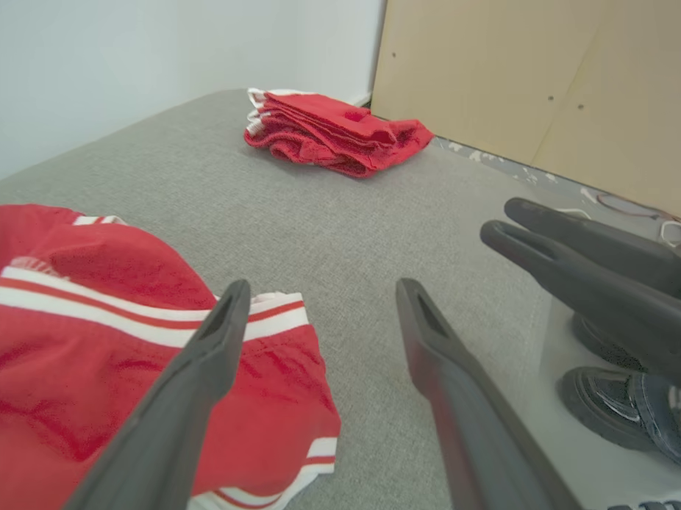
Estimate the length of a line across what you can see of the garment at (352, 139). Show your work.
Physical size ~ 18.1 cm
Edge pixels: (249, 114), (413, 154)
Apparent size = sqrt((413 - 249)**2 + (154 - 114)**2) = 169 px
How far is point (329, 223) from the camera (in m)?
0.31
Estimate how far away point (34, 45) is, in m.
0.42
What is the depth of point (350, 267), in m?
0.28
